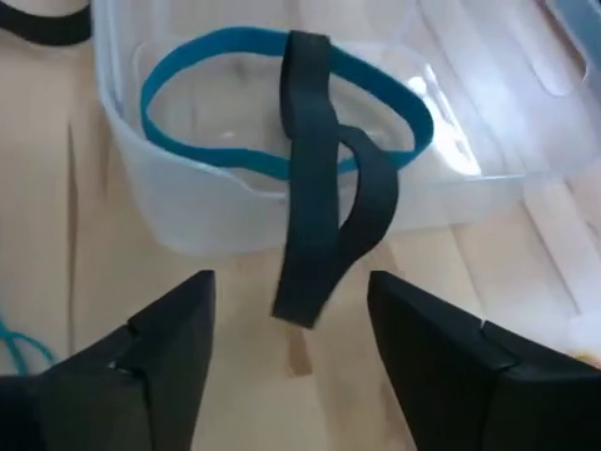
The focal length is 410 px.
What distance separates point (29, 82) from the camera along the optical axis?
0.566 feet

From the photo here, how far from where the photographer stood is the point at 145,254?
15.8 cm

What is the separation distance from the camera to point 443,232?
21.1cm

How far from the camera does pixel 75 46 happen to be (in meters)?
0.188

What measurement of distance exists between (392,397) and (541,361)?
0.110m

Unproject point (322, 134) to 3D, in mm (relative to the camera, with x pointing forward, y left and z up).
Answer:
(133, -7, 29)

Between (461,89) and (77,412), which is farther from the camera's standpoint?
(461,89)

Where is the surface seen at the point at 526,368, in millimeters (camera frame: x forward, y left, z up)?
(64, -33, -21)

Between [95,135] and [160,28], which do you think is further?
[160,28]

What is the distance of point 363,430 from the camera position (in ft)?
0.515

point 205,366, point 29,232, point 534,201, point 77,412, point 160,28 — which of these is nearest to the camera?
point 77,412

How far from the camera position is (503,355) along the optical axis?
2.67 inches

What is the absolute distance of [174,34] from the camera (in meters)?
0.211

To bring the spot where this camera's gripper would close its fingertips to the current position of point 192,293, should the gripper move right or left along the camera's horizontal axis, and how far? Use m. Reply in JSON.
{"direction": "left", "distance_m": 0.023}

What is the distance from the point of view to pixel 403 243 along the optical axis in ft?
0.657

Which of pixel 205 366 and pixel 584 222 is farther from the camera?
pixel 584 222

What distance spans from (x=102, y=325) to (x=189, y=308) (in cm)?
8.3

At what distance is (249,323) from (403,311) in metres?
0.084

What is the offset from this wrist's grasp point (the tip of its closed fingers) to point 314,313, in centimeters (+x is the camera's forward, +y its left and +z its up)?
(2.4, -0.4, -1.0)

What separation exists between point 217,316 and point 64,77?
132 mm

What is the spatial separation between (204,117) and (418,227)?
118 mm

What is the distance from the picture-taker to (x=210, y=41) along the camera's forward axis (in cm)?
19.8

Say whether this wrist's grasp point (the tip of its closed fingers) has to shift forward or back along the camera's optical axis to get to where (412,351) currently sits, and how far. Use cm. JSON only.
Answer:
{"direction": "back", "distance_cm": 2.2}

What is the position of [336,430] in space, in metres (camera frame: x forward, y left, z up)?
(0.154, -0.013, -0.077)

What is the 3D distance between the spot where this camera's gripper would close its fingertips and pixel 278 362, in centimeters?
5.9

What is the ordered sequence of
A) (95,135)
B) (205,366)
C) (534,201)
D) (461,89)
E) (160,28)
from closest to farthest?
1. (205,366)
2. (95,135)
3. (160,28)
4. (534,201)
5. (461,89)

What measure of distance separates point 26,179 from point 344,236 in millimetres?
129
